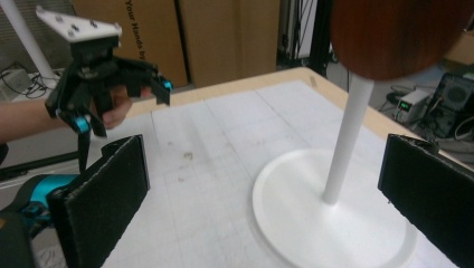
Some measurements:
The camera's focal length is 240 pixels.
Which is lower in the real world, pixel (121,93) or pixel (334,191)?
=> pixel (334,191)
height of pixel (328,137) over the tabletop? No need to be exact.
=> 0 centimeters
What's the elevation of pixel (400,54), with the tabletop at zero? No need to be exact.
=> 22 centimeters
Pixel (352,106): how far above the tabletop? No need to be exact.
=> 16 centimeters
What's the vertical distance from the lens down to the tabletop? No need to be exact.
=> 28 centimeters
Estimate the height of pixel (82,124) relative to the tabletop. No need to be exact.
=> 14 centimeters
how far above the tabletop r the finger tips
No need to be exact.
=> 21 centimeters
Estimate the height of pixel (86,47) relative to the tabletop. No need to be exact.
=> 20 centimeters
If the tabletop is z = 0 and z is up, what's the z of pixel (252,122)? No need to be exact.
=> 0 centimeters
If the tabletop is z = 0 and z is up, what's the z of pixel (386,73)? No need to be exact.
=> 21 centimeters
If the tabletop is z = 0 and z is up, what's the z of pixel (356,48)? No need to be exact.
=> 23 centimeters
